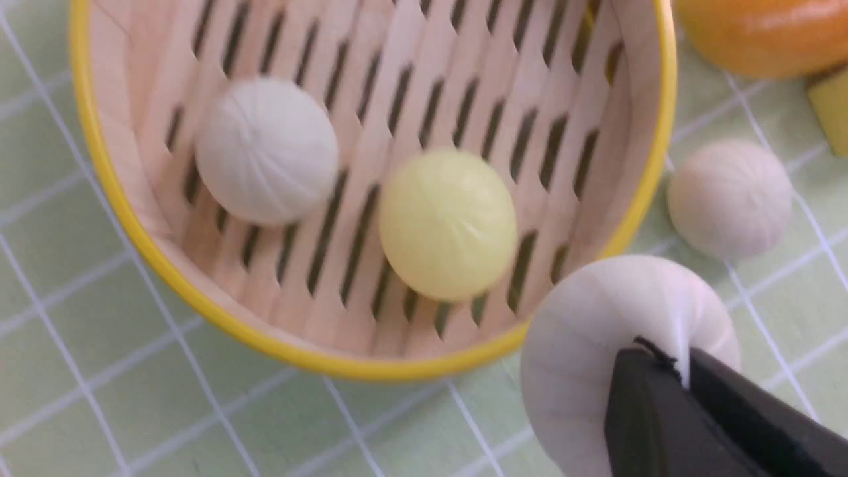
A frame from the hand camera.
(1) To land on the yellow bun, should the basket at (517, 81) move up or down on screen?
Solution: down
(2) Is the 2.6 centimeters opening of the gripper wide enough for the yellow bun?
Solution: no
